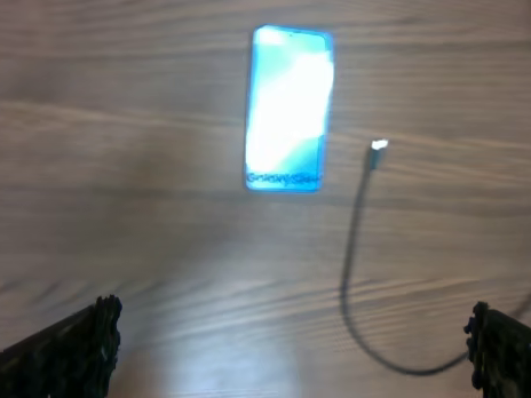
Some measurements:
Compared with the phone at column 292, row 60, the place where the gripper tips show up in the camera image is lower.
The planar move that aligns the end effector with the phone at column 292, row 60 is 0cm left and 3cm up.
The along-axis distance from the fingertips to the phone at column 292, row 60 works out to 31cm.
